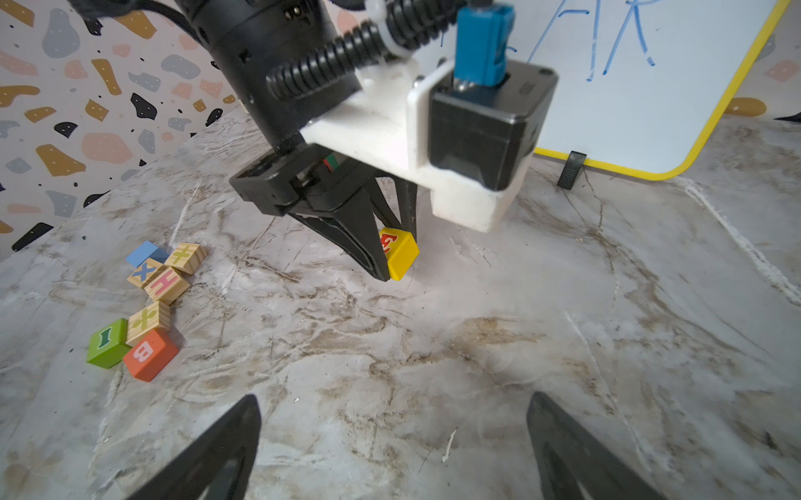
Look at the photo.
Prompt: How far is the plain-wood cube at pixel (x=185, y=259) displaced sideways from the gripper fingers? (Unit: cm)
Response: 22.6 centimetres left.

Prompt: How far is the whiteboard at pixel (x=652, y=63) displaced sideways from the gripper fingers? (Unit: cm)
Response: 19.2 centimetres right.

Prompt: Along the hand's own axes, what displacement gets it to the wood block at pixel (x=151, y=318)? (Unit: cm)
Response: 22.7 centimetres left, 8.2 centimetres down, 14.0 centimetres forward.

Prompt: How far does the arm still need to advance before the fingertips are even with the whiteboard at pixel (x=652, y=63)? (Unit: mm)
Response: ~186 millimetres.

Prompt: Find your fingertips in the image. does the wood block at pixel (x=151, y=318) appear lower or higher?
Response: Higher.

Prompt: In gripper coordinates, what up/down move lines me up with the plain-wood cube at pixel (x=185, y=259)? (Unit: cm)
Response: 5.6 centimetres down.

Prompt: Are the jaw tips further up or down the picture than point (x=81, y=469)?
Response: Up.

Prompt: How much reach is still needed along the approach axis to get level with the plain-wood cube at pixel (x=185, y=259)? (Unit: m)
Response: ~0.198 metres.

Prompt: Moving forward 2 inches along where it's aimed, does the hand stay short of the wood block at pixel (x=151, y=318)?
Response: Yes.

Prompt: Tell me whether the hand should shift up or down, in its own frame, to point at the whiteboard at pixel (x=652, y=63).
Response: Up.

